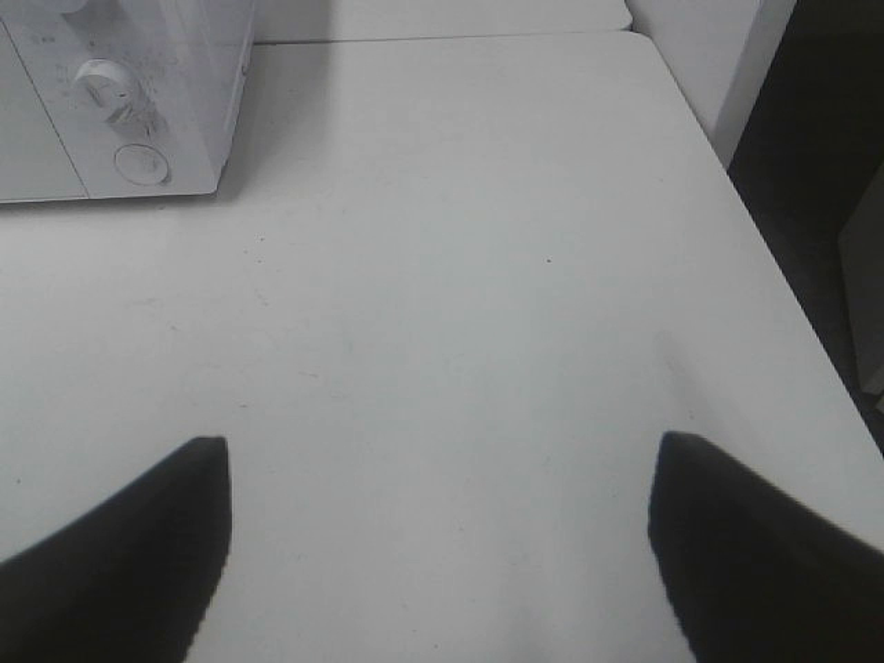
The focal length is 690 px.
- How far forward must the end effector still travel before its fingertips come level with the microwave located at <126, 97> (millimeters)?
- ~352 millimeters
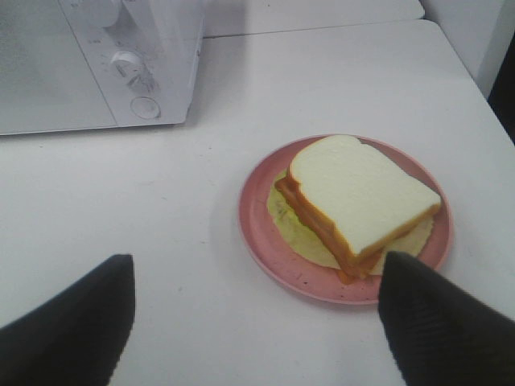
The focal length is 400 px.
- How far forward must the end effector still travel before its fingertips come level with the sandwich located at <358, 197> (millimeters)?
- ~245 millimeters
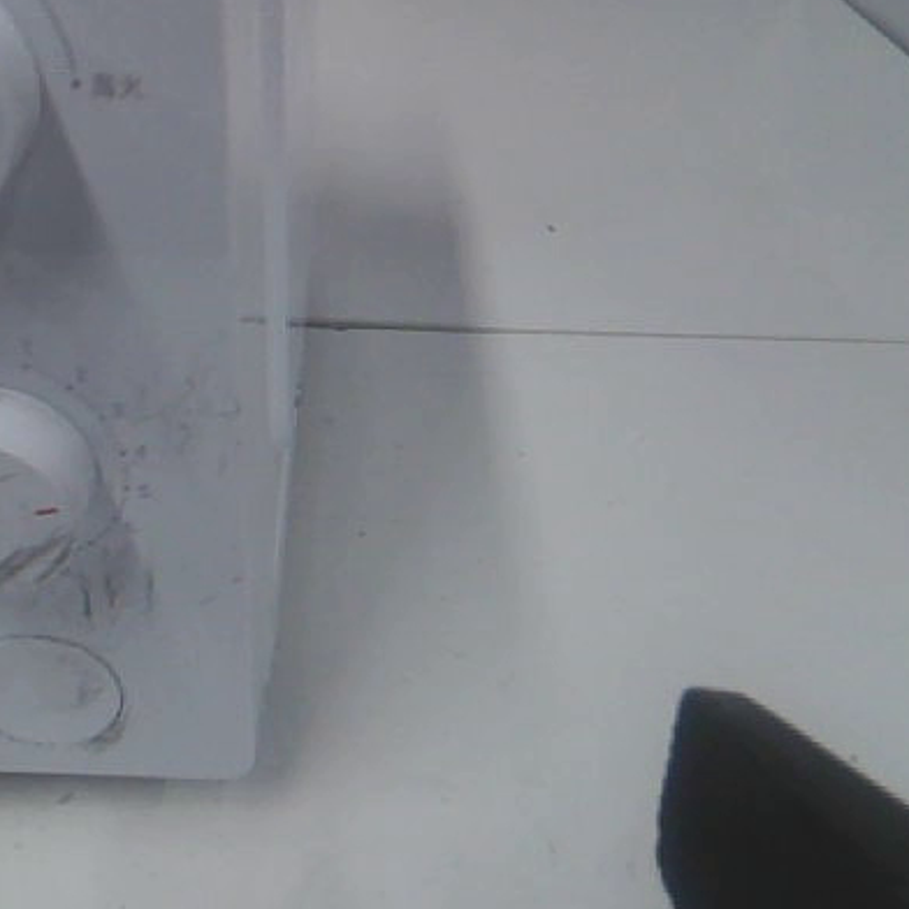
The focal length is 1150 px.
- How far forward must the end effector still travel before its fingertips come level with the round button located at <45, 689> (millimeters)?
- ~122 millimeters
